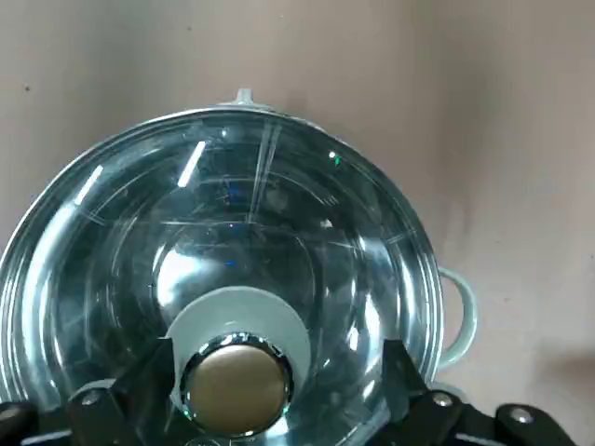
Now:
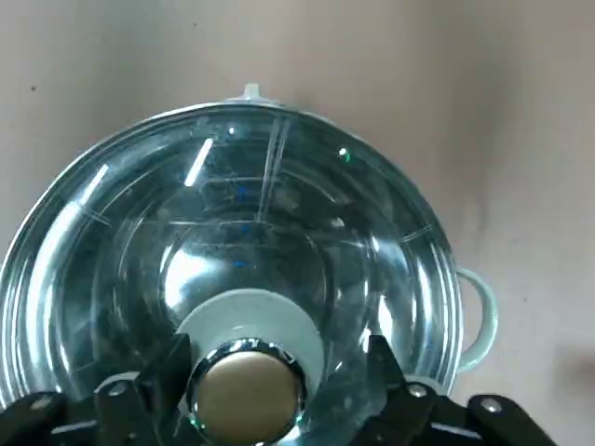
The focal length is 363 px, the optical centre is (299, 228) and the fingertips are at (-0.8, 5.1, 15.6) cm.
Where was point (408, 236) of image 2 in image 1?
[393, 238]
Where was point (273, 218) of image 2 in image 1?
[263, 218]
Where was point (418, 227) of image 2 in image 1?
[403, 229]
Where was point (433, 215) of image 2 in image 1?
[416, 218]
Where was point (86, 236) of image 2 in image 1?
[80, 235]
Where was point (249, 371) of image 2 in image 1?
[240, 364]
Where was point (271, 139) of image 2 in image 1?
[262, 143]
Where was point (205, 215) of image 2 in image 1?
[197, 215]
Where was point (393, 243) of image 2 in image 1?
[379, 244]
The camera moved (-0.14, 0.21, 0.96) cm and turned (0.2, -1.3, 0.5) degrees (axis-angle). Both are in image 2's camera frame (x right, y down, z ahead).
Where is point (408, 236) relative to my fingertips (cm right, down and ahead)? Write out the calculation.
Match in image 1: (393, 238)
Lens distortion: small
Without the rotation = (393, 238) rotated by (-0.2, 1.3, -0.5) degrees = (402, 238)
Shift in x = 402 - 408 = -6 px, too small to triangulate
Depth by eye ≈ 20.3 cm
Right of the camera = (x - centre x) * depth / focal length = (408 - 299) * 20.3 / 363 = 6.1 cm
Down from the camera = (y - centre y) * depth / focal length = (236 - 228) * 20.3 / 363 = 0.4 cm
Offset = (right, down, depth) - fingertips = (6.1, 0.4, 20.3) - (-0.8, 5.1, 15.6) = (6.9, -4.7, 4.7) cm
Would the fingertips close on that exact spot? no
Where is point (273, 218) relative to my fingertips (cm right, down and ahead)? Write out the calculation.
Match in image 1: (263, 218)
Lens distortion: small
Without the rotation = (263, 218) rotated by (-0.2, 1.3, -0.5) degrees = (271, 220)
Shift in x = 271 - 273 = -2 px, too small to triangulate
Depth by eye ≈ 22.7 cm
Right of the camera = (x - centre x) * depth / focal length = (273 - 299) * 22.7 / 363 = -1.6 cm
Down from the camera = (y - centre y) * depth / focal length = (218 - 228) * 22.7 / 363 = -0.6 cm
Offset = (right, down, depth) - fingertips = (-1.6, -0.6, 22.7) - (-0.8, 5.1, 15.6) = (-0.8, -5.7, 7.1) cm
Would the fingertips close on that exact spot? no
